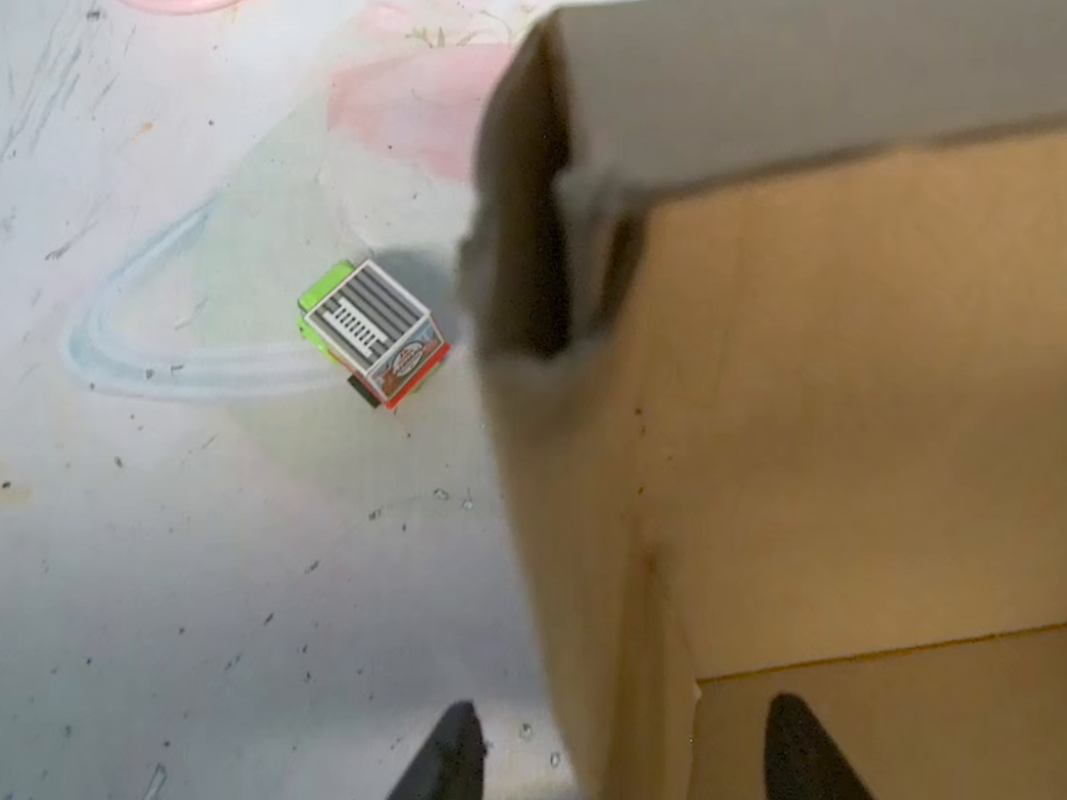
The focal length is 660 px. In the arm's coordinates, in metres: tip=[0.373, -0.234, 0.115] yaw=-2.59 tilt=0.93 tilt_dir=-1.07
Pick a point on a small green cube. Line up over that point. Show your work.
Small green cube: at (373, 327)
Spot straight below the gripper: (586, 715)
Offset right in the picture ≈ -0.067 m
Offset up in the picture ≈ 0.097 m
Picture right, in the arm's axes = (cos(yaw), sin(yaw)) = (cos(-2.59), sin(-2.59)) = (-0.852, -0.524)
Picture up, in the arm's axes = (-sin(yaw), cos(yaw)) = (0.524, -0.852)
Move = offset right × picture right + offset up × picture up = -0.067 × (-0.852, -0.524) + 0.097 × (0.524, -0.852) = (0.108, -0.048) m
Target = tip + move = (0.373, -0.234) + (0.108, -0.048) = (0.481, -0.282) m
Length of the move = √(0.108² + (-0.048)²) = 0.118 m
Lined up to begin with (within 0.02 m)? 0.118 ≥ 0.02, so no
